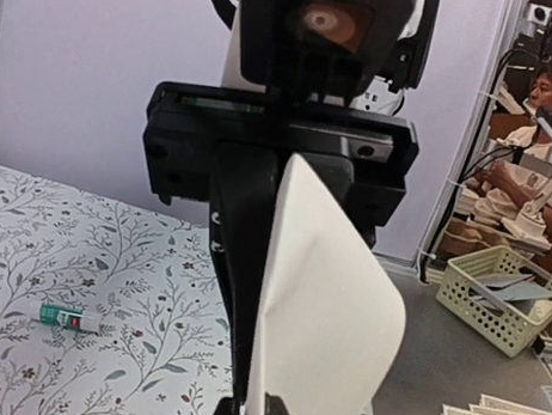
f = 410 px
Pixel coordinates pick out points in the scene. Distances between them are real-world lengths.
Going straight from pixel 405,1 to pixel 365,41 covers 16 mm.
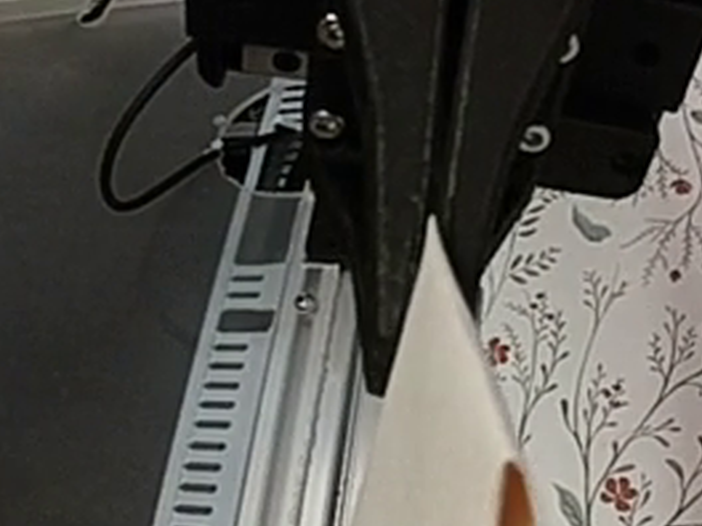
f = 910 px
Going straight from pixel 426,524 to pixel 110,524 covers 360 mm.
